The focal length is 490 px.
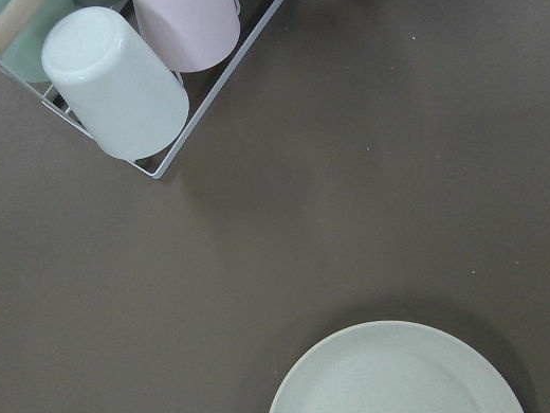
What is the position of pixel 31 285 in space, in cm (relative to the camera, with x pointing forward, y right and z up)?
(43.1, -21.7, -7.0)

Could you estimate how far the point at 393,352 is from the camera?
1.315ft

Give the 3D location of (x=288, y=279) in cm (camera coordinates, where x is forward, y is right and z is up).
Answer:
(42.1, 1.1, -6.2)

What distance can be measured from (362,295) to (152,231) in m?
0.19

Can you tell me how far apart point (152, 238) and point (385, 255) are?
202 millimetres

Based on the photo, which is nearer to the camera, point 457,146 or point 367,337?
point 367,337

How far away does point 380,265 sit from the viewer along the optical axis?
41.9cm

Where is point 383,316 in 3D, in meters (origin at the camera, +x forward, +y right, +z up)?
(0.413, 0.090, -0.091)

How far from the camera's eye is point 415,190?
0.43 metres

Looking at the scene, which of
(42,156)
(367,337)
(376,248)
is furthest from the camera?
(42,156)

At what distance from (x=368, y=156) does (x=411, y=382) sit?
0.19 m

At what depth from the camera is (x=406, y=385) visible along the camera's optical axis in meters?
0.40

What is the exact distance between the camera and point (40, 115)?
0.46 meters

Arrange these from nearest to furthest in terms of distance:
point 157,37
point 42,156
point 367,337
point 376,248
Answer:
point 157,37
point 367,337
point 376,248
point 42,156

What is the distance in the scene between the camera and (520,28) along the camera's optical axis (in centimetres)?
44.7

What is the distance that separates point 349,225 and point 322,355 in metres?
0.11

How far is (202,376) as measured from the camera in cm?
41.1

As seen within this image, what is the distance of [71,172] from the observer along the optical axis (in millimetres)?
447

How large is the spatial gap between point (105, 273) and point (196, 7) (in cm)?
24.0

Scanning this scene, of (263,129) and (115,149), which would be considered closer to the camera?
(115,149)

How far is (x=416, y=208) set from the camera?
0.42 metres

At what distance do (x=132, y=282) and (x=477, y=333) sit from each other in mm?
292
